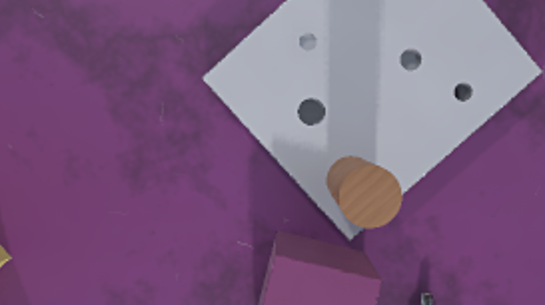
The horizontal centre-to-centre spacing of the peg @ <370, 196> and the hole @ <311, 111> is 3.1cm.
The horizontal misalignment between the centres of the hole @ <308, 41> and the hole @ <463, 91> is 6.3cm.
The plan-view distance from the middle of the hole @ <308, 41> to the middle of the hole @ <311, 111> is 2.7cm.
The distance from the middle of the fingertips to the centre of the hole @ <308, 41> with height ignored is 8.5cm.
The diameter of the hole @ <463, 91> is 0.7cm.
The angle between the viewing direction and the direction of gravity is 4°.
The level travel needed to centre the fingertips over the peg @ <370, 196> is 4.0cm.
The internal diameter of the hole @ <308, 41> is 0.7cm.
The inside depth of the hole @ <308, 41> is 0.3cm.
